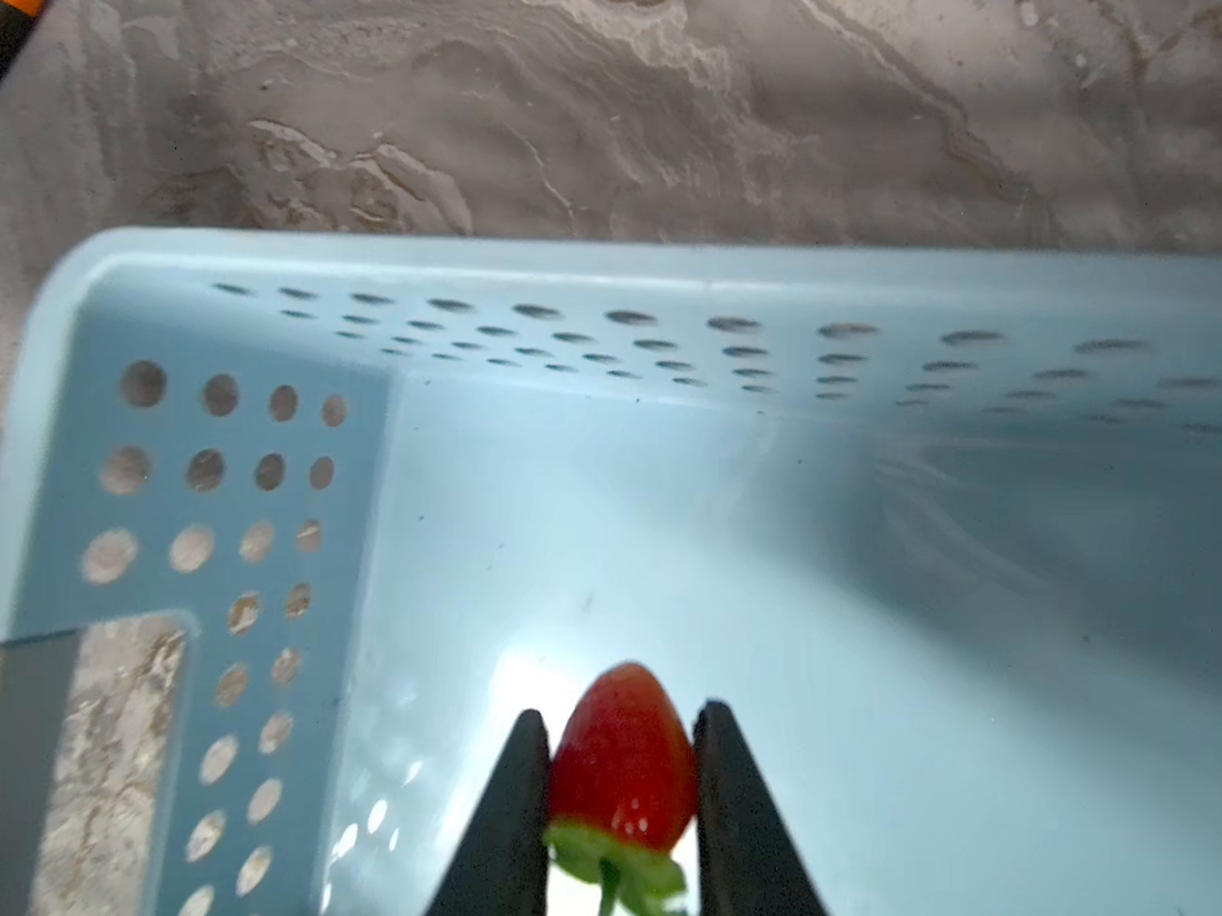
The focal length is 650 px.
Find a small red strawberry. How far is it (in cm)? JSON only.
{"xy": [623, 769], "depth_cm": 7.7}
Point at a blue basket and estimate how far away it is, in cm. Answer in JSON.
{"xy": [1104, 556], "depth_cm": 13.4}
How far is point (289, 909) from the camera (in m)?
0.169
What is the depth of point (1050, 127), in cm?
14.8
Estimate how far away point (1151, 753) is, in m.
0.127
